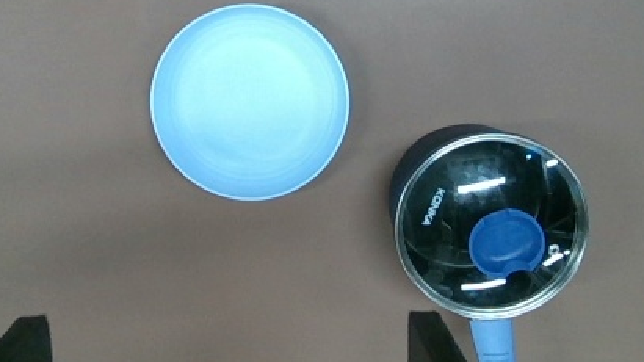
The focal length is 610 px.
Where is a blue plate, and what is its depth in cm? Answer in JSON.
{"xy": [251, 93], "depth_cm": 63.3}
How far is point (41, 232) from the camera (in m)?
0.665
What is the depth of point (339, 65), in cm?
60.2
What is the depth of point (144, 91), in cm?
64.2
